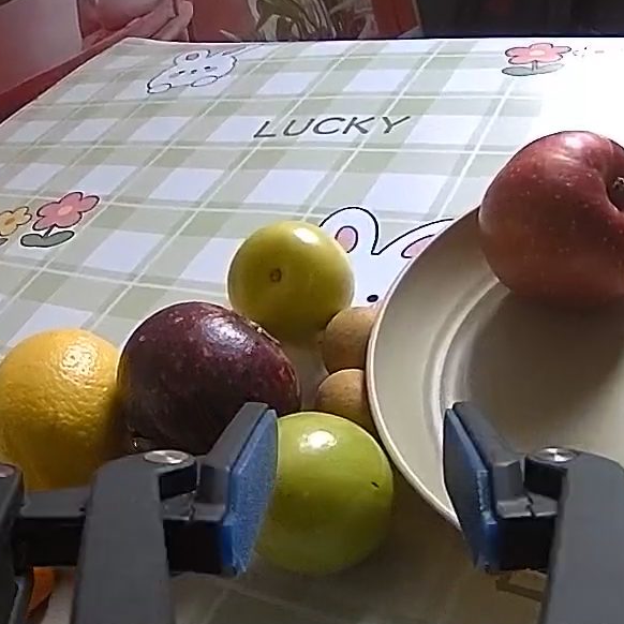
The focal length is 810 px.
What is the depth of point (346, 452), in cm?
20.8
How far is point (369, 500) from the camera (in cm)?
20.5
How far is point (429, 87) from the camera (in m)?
0.479
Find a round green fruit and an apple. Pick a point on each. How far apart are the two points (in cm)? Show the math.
Round green fruit: pixel (327, 520), depth ≈ 20.1 cm
Apple: pixel (572, 210), depth ≈ 25.4 cm
Difference in the image plane ≈ 11.3 cm
Depth difference = 25.4 − 20.1 = 5.3 cm
Distance = √(difference in the image plane² + depth difference²) = √(11.3² + 5.3²) = 12.5 cm
